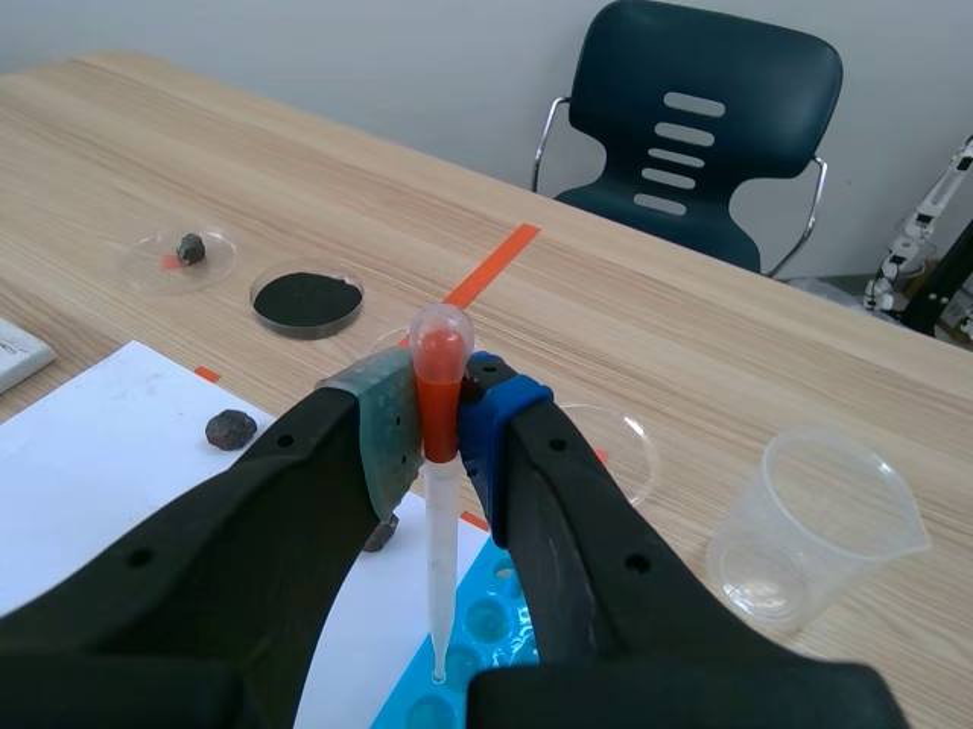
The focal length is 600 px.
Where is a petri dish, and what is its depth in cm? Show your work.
Pixel: (306, 299)
Endpoints: (250, 292), (363, 308)
Apparent span = sqrt((363 - 250)^2 + (308 - 292)^2) = 114 px
Actual span ≈ 9.4 cm
Depth = focal length * actual span / apparent span = 600 * 9.4 / 114 = 49.5 cm
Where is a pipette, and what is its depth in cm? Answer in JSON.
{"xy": [441, 333], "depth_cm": 9.9}
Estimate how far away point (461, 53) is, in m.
1.176
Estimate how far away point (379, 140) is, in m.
0.694
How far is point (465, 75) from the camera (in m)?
1.207
